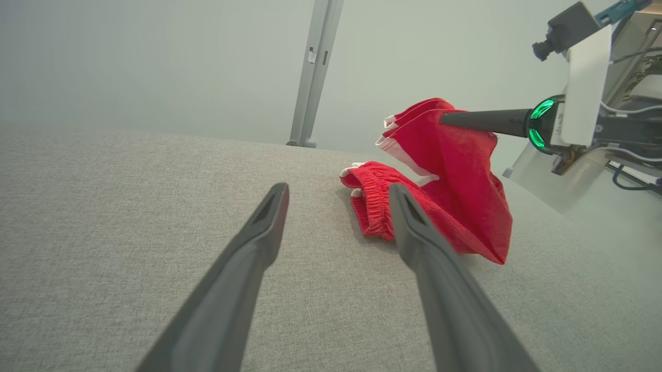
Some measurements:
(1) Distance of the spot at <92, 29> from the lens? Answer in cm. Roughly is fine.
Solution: 51 centimeters.
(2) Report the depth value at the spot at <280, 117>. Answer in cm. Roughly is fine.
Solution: Close to 73 centimeters.
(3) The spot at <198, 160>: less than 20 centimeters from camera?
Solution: no
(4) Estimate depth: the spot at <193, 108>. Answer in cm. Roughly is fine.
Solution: About 65 centimeters.
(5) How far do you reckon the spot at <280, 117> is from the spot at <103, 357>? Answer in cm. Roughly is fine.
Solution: My estimate is 65 centimeters.
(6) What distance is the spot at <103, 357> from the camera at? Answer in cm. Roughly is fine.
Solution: Looks like 14 centimeters.
